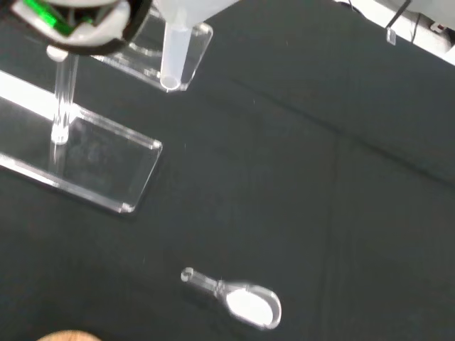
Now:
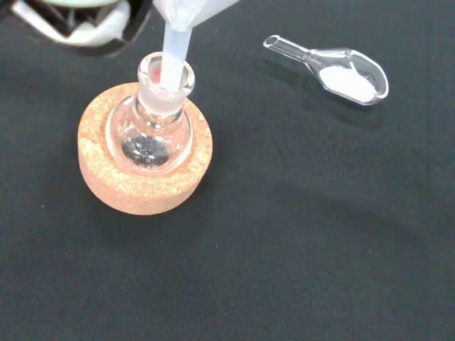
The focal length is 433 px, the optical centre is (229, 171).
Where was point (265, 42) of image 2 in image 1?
[182, 275]
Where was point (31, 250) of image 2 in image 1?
out of view
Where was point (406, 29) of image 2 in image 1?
[308, 248]
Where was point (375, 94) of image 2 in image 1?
[272, 320]
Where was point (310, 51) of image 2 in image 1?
[218, 283]
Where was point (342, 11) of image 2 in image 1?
[255, 234]
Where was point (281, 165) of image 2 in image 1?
out of view
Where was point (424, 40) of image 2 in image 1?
[322, 258]
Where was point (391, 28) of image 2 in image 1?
[295, 247]
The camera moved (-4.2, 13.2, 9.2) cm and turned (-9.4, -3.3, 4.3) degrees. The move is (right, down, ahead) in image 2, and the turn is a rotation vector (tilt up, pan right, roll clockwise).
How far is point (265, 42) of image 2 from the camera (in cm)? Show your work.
Match in image 1: (182, 275)
Lens distortion: small
With the camera's turn undone = (182, 275) rotated by (9.4, 3.3, -4.3) degrees = (213, 204)
Parallax in y = 204 - 42 = 162 px
Pixels from centre = 204 - 171 = 33 px
Depth = (focal length × move down - pixels from centre × move ahead) / parallax = (433 × 13.2 - 33 × 9.2) / 162 = (5715.6 - 303.6) / 162 = 5412 / 162 = 33.4 cm
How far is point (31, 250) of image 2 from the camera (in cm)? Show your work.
Match in image 1: out of view, so can't triangulate
Depth ≈ 24.1 cm
